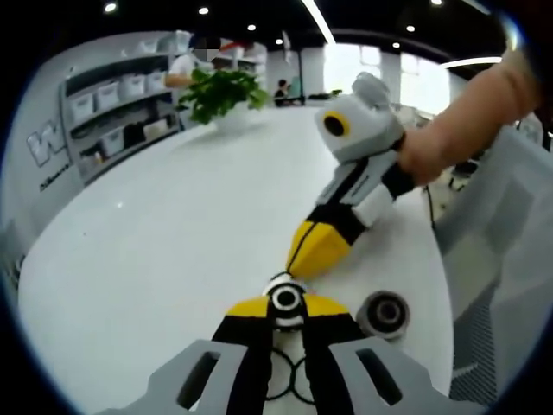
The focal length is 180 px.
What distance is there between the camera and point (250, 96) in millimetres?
574

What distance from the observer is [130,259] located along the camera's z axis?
0.176m

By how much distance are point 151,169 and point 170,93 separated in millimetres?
2248

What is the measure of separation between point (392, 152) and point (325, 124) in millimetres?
68

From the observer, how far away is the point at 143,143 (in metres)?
1.505

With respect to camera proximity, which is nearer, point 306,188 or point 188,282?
point 188,282

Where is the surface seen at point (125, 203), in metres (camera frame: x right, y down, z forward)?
(-0.355, -0.020, 0.303)

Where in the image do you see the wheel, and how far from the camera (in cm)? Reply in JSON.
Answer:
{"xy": [287, 299], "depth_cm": 11.7}

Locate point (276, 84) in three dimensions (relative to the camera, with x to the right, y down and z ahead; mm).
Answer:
(-143, -3283, 3890)

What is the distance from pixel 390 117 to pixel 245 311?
17.6 cm

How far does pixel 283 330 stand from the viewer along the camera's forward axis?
106mm

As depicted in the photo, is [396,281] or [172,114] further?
[172,114]

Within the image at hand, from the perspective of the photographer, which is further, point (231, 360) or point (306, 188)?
point (306, 188)

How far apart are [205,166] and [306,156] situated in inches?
9.27

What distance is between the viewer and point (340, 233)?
0.126 metres

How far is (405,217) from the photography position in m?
0.208

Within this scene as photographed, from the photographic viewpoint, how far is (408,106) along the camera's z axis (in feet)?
10.939

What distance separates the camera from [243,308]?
0.088m
